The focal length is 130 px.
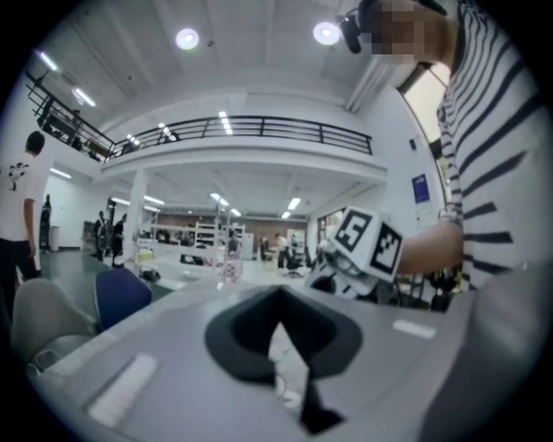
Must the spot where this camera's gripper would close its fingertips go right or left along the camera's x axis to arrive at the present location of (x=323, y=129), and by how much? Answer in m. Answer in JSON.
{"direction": "right", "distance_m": 1.045}

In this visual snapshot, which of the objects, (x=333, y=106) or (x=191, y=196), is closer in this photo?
(x=333, y=106)

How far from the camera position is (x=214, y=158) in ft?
6.557

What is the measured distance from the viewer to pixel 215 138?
6.543 ft

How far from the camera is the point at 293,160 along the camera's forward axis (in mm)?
2082

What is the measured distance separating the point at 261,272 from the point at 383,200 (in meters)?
4.523

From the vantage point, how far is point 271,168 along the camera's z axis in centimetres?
224.6

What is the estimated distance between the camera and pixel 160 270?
2.410 m

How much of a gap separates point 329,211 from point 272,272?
10.975ft

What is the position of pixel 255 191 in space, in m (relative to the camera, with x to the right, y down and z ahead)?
(-0.727, -0.986, 4.200)

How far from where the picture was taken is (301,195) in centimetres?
447.8

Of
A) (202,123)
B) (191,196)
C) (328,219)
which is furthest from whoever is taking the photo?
(328,219)

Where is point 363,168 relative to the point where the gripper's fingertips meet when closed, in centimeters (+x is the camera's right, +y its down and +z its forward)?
(167.2, -107.8, 206.9)

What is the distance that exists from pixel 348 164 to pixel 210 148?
8.372 ft

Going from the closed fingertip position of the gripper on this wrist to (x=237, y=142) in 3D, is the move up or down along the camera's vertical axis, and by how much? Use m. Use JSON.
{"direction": "up", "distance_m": 1.419}

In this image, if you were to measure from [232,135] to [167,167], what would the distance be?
148.5 cm

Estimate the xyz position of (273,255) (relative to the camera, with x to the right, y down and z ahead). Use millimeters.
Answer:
(-181, 1636, 5944)

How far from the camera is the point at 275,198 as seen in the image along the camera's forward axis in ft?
15.760

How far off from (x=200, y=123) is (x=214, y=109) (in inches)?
65.39

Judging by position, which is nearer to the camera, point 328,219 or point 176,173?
point 176,173

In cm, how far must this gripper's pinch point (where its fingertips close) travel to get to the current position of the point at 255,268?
581.5

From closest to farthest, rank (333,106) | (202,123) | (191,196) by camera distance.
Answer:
(202,123)
(333,106)
(191,196)

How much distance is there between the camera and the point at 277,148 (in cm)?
205.9

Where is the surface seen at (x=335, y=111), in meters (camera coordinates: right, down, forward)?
(1.597, -3.002, 2.770)

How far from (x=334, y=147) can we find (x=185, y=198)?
542.2cm

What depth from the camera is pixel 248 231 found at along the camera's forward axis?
6.885m

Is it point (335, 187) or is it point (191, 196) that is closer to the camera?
point (335, 187)
